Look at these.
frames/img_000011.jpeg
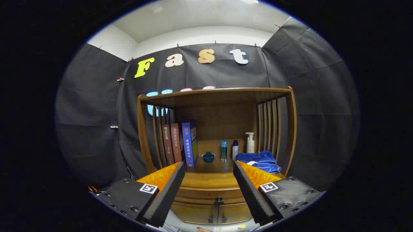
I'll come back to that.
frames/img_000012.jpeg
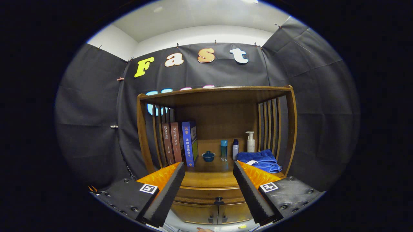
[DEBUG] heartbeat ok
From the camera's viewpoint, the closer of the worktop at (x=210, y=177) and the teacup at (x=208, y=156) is the worktop.
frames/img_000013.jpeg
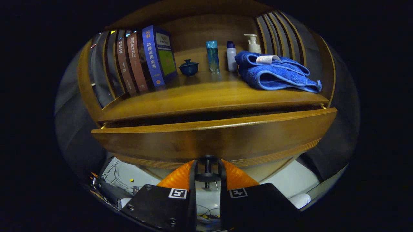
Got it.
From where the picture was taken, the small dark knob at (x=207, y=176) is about 3.8 inches away.
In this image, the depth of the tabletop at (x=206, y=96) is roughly 5.9 inches.
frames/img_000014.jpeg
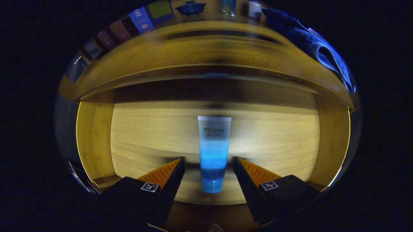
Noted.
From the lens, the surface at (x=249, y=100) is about 6.5 inches away.
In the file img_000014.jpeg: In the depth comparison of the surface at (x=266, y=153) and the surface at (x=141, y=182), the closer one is the surface at (x=141, y=182).
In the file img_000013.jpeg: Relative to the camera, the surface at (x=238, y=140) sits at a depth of 4.0 inches.
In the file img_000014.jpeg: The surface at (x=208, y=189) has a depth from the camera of 5.2 inches.
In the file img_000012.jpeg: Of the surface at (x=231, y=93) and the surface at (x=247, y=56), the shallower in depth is the surface at (x=231, y=93).
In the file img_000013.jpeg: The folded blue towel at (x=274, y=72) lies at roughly 5.1 inches from the camera.
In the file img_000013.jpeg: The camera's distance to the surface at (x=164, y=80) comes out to 11.5 inches.
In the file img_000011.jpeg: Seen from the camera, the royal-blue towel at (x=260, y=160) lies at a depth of 14.9 inches.
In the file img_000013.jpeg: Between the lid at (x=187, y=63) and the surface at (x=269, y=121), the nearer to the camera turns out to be the surface at (x=269, y=121).
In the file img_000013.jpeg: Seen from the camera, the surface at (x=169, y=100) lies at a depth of 6.4 inches.
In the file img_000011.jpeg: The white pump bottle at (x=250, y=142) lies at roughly 22.2 inches from the camera.
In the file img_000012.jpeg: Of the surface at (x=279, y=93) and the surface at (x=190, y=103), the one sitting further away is the surface at (x=190, y=103).
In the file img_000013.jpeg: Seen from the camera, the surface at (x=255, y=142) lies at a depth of 4.1 inches.
